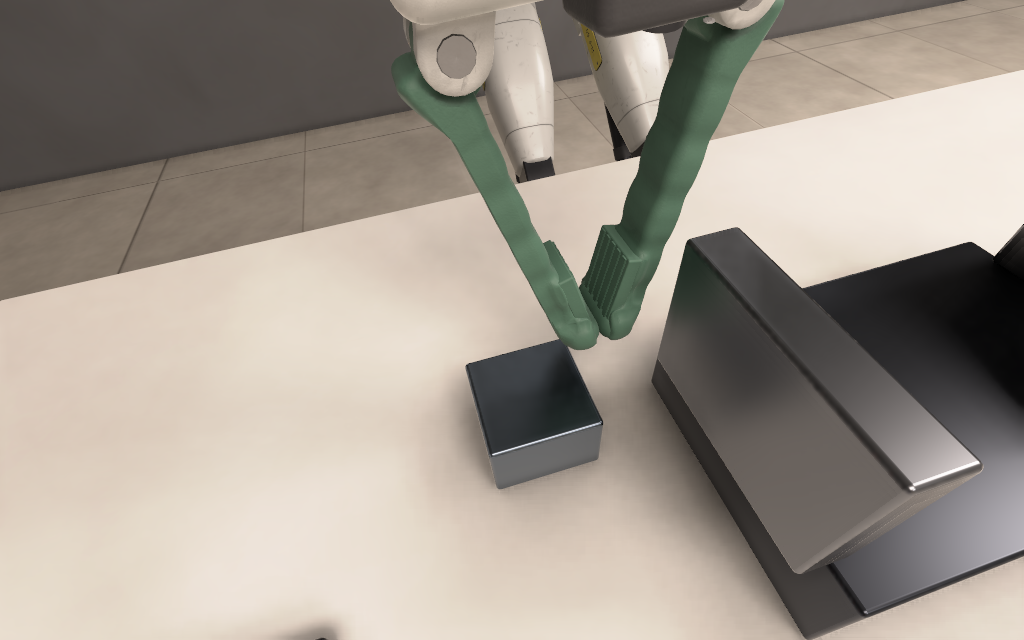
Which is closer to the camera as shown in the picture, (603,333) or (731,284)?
(731,284)

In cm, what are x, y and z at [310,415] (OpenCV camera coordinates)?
(-10.7, 5.1, 25.0)

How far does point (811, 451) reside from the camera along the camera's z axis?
0.122 meters

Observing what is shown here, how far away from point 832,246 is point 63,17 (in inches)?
97.27

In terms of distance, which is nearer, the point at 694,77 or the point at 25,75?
the point at 694,77

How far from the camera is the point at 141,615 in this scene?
0.629 feet

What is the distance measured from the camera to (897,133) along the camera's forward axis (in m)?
0.392

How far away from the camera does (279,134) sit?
2130 mm

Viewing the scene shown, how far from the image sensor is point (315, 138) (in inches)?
82.48

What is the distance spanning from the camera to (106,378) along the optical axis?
0.278 metres

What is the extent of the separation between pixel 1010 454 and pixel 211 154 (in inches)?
100.06

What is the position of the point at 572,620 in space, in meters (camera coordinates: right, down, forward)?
(0.023, 0.115, 0.179)

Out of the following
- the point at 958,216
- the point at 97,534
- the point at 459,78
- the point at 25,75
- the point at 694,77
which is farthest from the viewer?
the point at 25,75

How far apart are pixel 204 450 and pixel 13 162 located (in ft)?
8.612

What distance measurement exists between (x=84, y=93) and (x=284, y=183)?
840mm

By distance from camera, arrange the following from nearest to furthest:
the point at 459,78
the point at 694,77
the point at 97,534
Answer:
the point at 459,78 → the point at 694,77 → the point at 97,534

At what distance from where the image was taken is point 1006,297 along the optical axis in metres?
0.211

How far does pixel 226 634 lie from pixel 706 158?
42.7 cm

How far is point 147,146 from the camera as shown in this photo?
2017mm

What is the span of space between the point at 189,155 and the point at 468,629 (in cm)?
250.9

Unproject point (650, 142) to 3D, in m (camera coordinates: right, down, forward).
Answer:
(0.048, -0.061, 0.161)

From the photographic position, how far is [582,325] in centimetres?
18.8
